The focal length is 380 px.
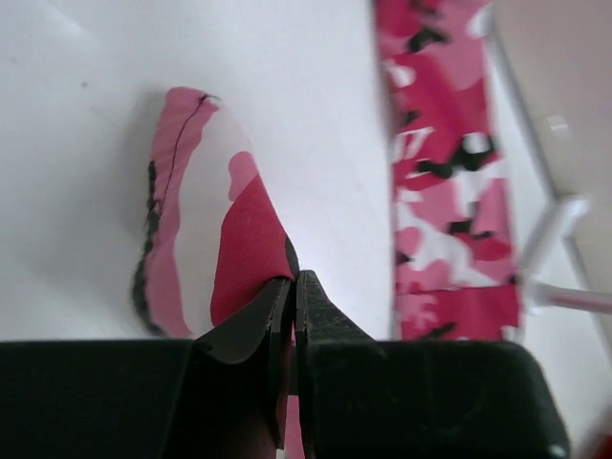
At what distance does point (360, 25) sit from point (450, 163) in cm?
17.5

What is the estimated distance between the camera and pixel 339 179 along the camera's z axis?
343 mm

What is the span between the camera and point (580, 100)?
46.0 cm

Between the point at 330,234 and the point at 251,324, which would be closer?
the point at 251,324

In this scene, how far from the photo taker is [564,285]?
1.853ft

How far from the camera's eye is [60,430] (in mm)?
29

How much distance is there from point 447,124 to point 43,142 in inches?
14.78

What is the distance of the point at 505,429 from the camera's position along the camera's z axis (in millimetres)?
29

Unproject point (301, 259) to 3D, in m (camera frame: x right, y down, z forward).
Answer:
(-0.006, 0.021, 0.320)

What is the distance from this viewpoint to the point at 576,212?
1.761ft

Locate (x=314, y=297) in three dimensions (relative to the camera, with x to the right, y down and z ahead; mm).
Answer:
(2, 18, 108)

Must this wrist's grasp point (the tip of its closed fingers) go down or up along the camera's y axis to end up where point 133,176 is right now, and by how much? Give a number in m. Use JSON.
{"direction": "up", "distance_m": 0.056}

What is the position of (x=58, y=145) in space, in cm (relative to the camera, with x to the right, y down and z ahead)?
(-15.5, -5.5, 23.0)

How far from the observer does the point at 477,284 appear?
1.462 feet

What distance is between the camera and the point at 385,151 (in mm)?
375

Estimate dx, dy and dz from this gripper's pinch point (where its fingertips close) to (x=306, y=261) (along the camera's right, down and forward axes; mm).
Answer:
(4, 7, 173)

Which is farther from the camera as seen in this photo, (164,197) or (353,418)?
(164,197)

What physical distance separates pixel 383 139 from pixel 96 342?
0.368 metres

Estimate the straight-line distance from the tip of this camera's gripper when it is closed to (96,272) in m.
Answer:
0.158

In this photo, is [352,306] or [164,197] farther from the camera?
[352,306]

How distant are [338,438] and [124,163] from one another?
262 millimetres

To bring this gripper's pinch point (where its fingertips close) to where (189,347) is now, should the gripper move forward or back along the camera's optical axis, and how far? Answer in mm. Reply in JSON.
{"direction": "back", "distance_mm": 113}

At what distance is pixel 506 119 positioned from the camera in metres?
0.492

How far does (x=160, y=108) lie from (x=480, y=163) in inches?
14.29

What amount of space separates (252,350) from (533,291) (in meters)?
0.486

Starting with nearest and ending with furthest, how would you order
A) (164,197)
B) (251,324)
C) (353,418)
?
(353,418), (251,324), (164,197)

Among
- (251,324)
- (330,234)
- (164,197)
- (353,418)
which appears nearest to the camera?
(353,418)
